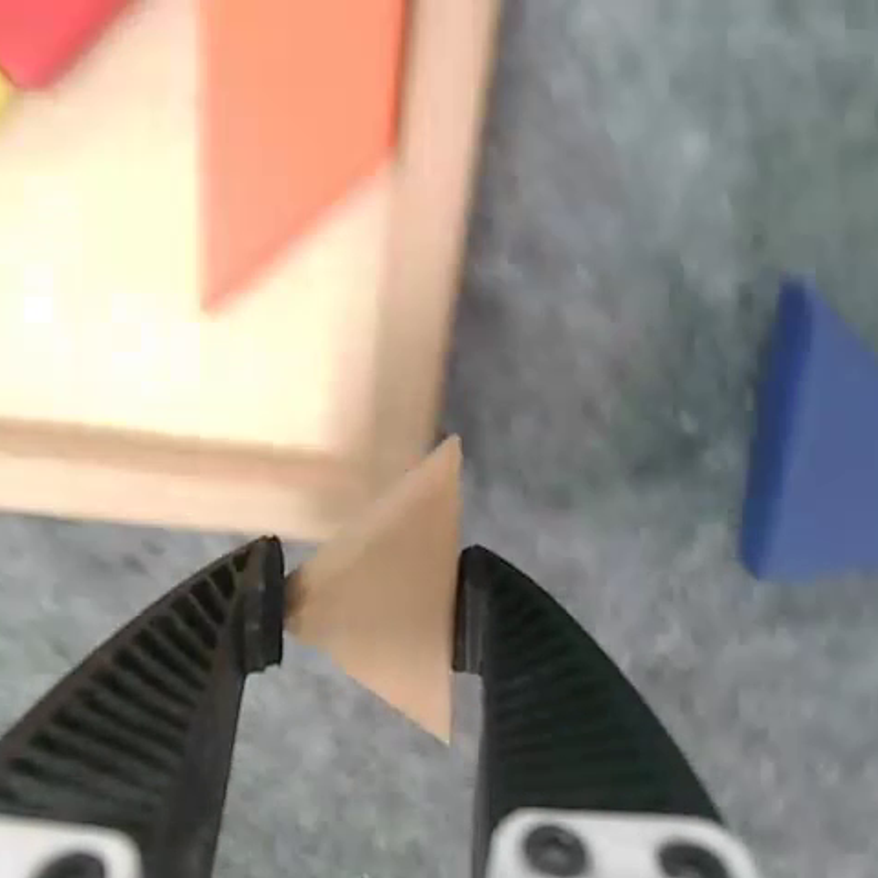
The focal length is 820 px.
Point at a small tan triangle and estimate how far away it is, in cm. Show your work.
Location: (384, 596)
Edges: (290, 581), (455, 589)
Size in the image = √((455 − 290)² + (589 − 581)²) = 165 px
Actual size ≈ 2.5 cm
Depth = focal length × actual size ÷ size in the image = 820 × 2.5 ÷ 165 = 12.4 cm
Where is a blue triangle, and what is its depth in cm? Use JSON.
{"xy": [833, 459], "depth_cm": 12.9}
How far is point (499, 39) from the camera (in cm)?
11.1
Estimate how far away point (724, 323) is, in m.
0.127
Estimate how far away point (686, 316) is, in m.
0.127
